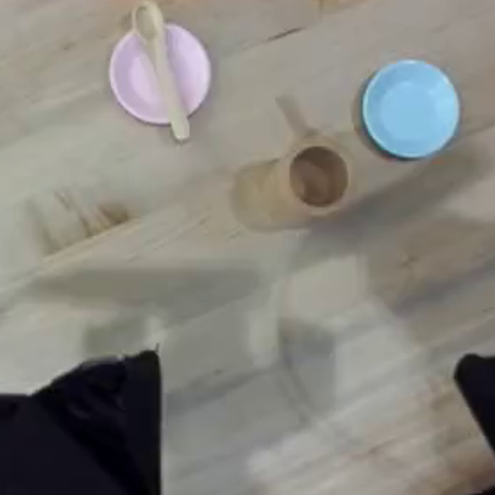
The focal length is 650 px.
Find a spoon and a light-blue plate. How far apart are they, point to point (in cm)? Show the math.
Spoon: at (151, 31), depth: about 50.7 cm
Light-blue plate: at (411, 108), depth: about 52.8 cm
Offset in the image plane: about 21.8 cm
Depth offset = 52.8 - 50.7 = 2.1 cm
Total distance = sqrt(offset in the image plane^2 + depth offset^2) = sqrt(21.8^2 + 2.1^2) = 21.9 cm
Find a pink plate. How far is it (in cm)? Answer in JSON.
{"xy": [129, 67], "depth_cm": 51.3}
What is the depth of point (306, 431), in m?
0.526
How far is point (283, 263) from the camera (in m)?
0.525
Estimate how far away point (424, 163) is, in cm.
53.3
